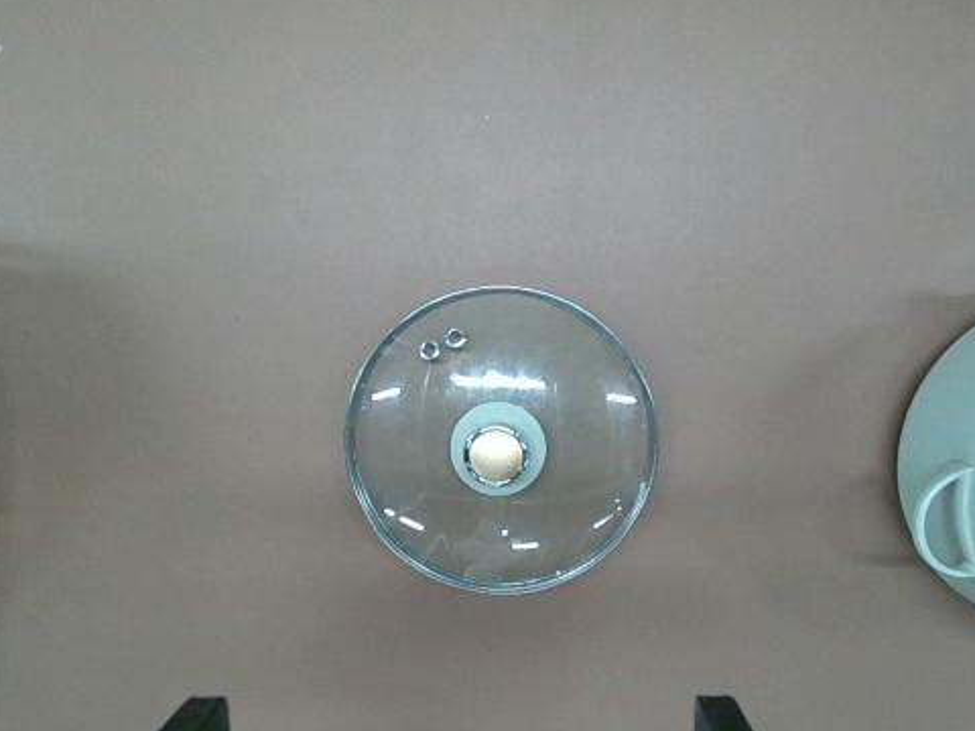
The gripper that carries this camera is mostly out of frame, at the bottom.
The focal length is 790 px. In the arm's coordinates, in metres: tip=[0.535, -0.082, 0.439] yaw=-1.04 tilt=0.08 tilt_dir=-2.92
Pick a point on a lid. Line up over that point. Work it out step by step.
Lid: at (500, 429)
Where the gripper would land: (514, 407)
Offset right in the picture: about -0.009 m
Offset up in the picture: about -0.012 m
Picture right, in the arm's axes = (cos(yaw), sin(yaw)) = (cos(-1.04), sin(-1.04)) = (0.506, -0.862)
Picture up, in the arm's axes = (-sin(yaw), cos(yaw)) = (0.862, 0.506)
Move = offset right * picture right + offset up * picture up = -0.009 * (0.506, -0.862) + (-0.012) * (0.862, 0.506) = (-0.015, 0.002) m
Target = tip + move = (0.535, -0.082) + (-0.015, 0.002) = (0.520, -0.080) m
Distance to move = sqrt((-0.015)^2 + 0.002^2) = 0.015 m
Already lined up (within 0.02 m)? 0.015 < 0.02, so yes
